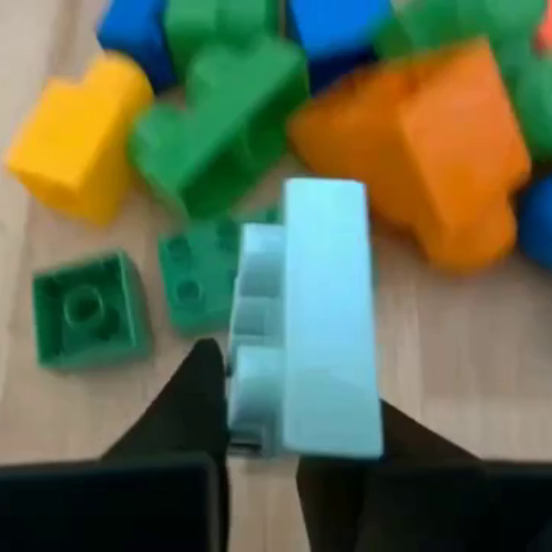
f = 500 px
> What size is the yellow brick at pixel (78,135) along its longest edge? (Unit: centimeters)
about 6.0 centimeters
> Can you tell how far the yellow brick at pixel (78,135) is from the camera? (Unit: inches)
about 6.7 inches
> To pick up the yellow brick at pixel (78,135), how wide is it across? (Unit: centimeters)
about 3.7 centimeters
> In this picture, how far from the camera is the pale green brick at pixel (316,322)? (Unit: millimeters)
about 64 millimeters
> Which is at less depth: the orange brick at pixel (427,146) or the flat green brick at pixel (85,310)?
the orange brick
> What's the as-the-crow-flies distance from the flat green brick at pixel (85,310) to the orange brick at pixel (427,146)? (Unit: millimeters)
about 111 millimeters
